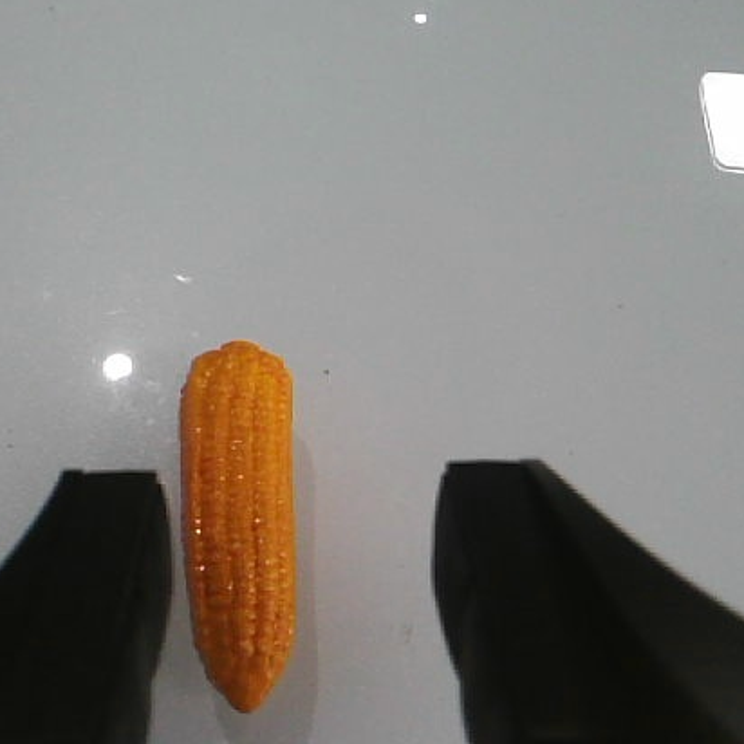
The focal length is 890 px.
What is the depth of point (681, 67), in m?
0.52
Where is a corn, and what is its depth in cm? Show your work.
Location: (239, 390)
Endpoints: (235, 342), (242, 710)
Span in pixels = √((242 − 235)² + (710 − 342)²) = 368 px
True span ≈ 13.6 cm
Distance = focal length × true span ÷ span in pixels = 890 × 13.6 ÷ 368 = 32.9 cm
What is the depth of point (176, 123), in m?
0.50
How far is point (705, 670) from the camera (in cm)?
6.9
